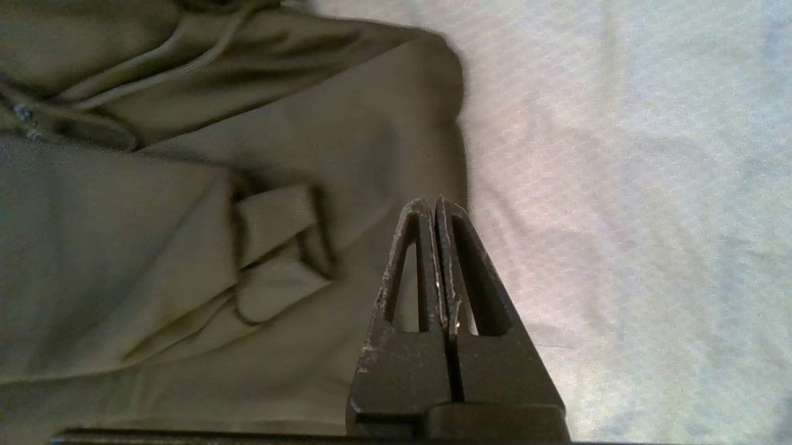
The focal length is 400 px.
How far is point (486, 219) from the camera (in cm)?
26.7
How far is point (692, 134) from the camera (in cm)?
24.9
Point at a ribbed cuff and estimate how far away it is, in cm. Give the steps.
Position in the image: (272, 216)
Edge pixels: (259, 193), (282, 244)
Size in pixels = √((282 − 259)² + (244 − 193)²) = 56 px
Physical size ≈ 3.3 cm
Depth = focal length × physical size / size in pixels = 400 × 3.3 / 56 = 23.6 cm
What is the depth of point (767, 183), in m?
0.247
